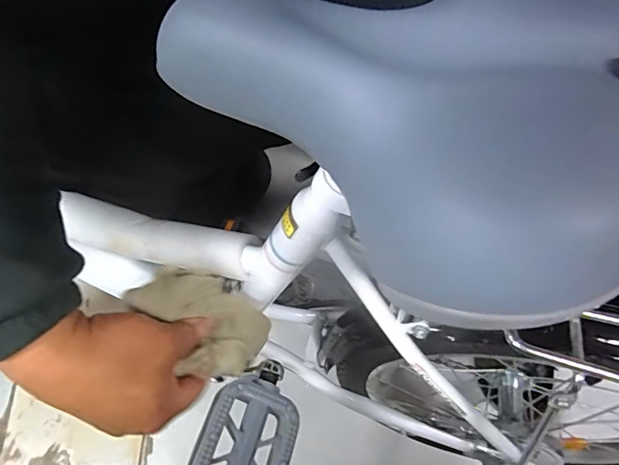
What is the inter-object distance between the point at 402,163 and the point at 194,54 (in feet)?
0.384

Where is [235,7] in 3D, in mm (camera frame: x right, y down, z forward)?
(-35, -107, 222)

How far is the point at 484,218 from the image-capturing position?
0.173 meters

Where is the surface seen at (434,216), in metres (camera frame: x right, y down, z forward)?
(0.050, -0.006, 0.184)

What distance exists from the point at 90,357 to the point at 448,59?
252 millimetres

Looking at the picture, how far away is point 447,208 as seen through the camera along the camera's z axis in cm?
18.2

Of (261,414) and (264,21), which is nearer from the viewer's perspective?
(264,21)

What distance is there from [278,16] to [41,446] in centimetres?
71.1

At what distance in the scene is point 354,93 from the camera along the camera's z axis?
0.675 ft

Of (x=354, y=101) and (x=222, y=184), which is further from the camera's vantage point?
(x=222, y=184)

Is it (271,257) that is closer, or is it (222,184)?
(271,257)

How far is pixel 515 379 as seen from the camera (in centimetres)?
51.0

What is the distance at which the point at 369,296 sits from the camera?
360 millimetres

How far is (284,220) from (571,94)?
20.2 cm

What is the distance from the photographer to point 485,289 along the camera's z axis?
16.9 cm

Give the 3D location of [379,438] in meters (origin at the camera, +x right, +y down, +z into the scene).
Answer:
(0.098, 0.287, 0.648)

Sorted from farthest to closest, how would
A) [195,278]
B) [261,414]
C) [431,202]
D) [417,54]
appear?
[195,278], [261,414], [417,54], [431,202]

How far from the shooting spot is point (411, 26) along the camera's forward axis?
0.219m

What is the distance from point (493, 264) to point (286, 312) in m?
0.390

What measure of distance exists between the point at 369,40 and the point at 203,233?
0.237 meters

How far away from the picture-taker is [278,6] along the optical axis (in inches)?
8.65

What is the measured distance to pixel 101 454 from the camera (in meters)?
0.665

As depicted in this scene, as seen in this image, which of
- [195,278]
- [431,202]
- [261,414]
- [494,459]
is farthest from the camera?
[494,459]
